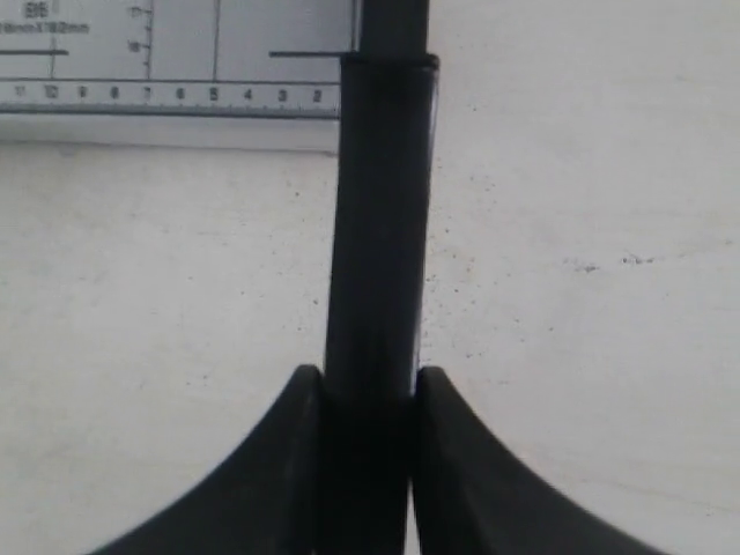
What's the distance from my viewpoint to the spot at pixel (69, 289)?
That's 0.214 meters.

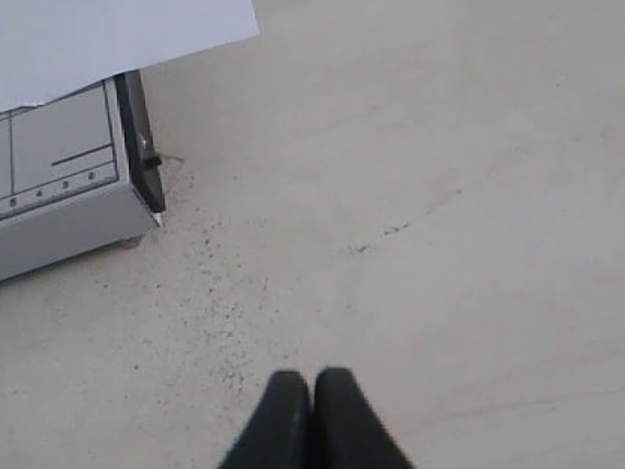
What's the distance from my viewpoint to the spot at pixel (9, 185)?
That's 0.280 meters.

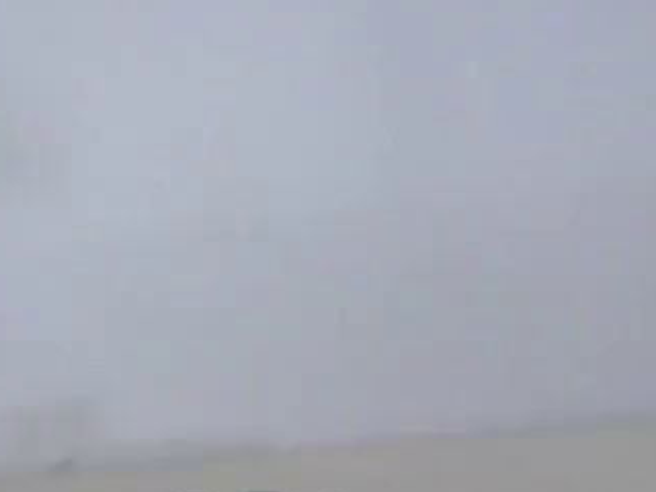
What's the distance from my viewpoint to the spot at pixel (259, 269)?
That's 0.638 meters.

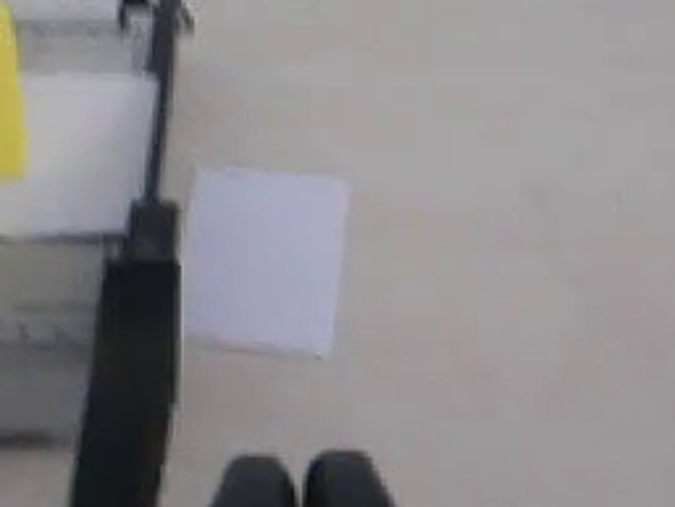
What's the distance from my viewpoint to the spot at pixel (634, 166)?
That's 0.517 meters.

